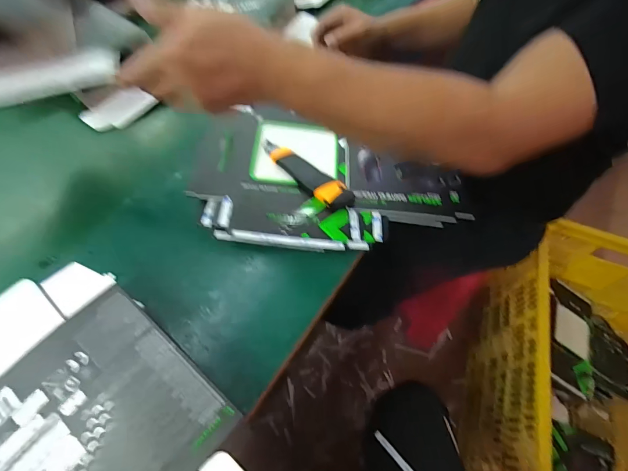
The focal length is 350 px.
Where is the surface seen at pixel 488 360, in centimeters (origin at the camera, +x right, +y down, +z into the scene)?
(50.1, 35.7, 100.0)

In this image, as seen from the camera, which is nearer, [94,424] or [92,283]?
[94,424]

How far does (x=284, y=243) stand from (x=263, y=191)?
0.092 m

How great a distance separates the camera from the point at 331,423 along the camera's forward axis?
3.400 feet

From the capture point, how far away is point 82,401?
0.956 ft

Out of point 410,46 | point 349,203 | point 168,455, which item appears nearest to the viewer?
point 168,455

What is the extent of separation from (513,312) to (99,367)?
99.0cm

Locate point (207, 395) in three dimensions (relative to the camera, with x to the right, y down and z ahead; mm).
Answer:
(-89, 134, 293)

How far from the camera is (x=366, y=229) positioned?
478 millimetres

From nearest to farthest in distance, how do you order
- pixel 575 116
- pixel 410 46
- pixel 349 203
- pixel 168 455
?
pixel 168 455, pixel 575 116, pixel 349 203, pixel 410 46

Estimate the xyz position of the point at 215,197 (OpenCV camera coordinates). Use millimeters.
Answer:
(-136, -52, 482)

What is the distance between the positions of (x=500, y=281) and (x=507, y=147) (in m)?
0.872

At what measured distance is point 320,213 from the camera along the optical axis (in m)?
0.476

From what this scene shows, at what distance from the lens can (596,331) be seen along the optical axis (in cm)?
111.0

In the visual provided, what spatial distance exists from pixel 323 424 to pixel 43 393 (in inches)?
34.88

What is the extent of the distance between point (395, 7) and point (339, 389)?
3.554ft

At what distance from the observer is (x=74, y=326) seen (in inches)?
12.58

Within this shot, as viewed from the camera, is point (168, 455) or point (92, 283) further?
point (92, 283)

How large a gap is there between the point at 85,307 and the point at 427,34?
2.305ft

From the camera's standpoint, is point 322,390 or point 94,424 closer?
point 94,424

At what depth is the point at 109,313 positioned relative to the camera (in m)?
0.323

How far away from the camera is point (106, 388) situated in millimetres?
296

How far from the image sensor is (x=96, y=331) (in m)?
0.316
